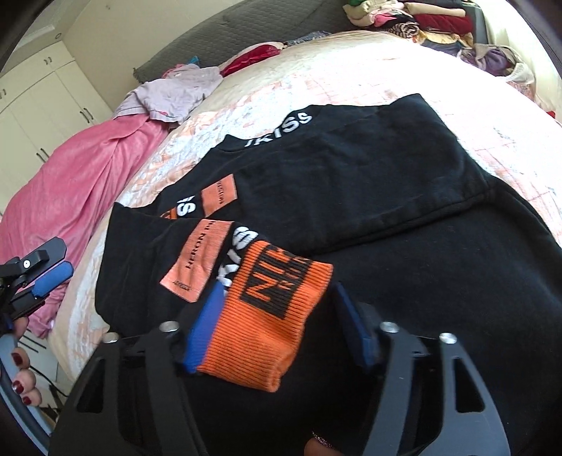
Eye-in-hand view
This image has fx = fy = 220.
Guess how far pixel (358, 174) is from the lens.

16.6 centimeters.

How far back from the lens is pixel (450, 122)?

16.8 centimeters.

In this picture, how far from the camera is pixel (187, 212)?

22.4 centimeters.

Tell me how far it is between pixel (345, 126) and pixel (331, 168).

7.0 centimeters.

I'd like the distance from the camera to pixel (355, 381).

8.5 centimeters.

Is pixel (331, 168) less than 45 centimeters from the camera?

Yes.

